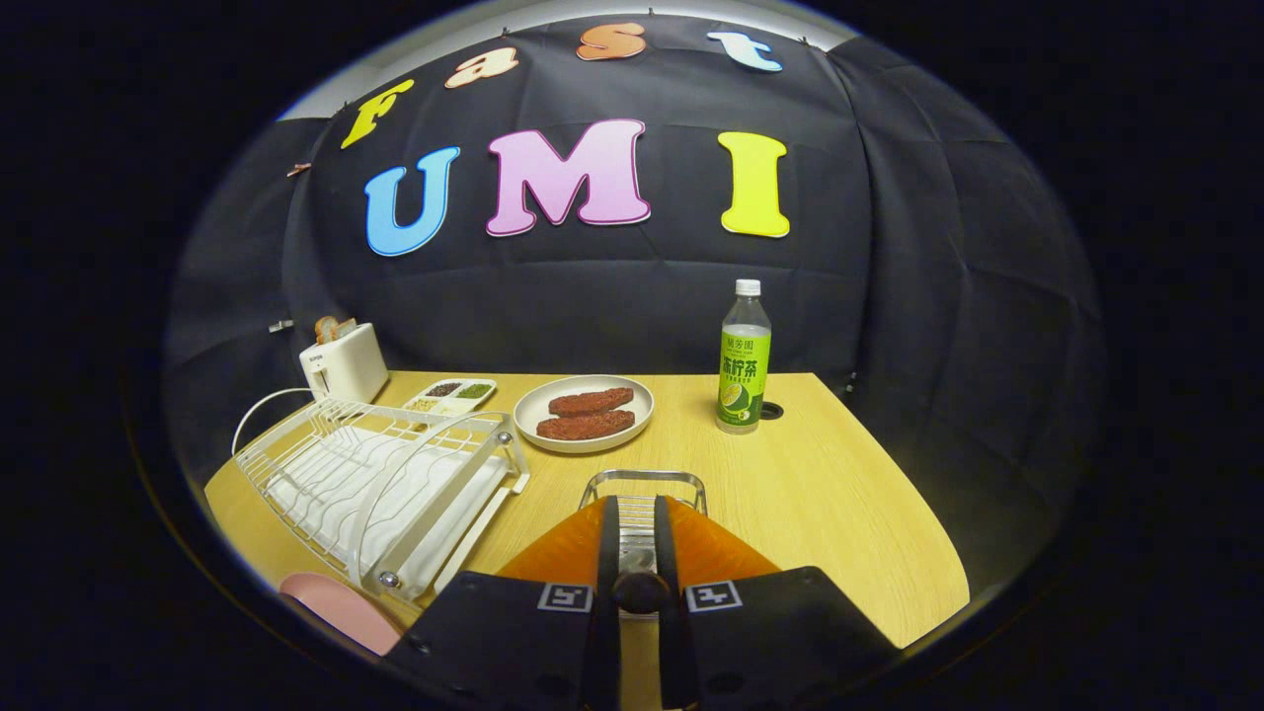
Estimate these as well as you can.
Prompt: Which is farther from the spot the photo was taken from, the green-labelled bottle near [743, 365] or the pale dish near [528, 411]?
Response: the pale dish

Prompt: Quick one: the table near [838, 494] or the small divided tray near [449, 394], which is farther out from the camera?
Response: the small divided tray

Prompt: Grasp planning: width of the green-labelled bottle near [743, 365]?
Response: 6.0 centimeters

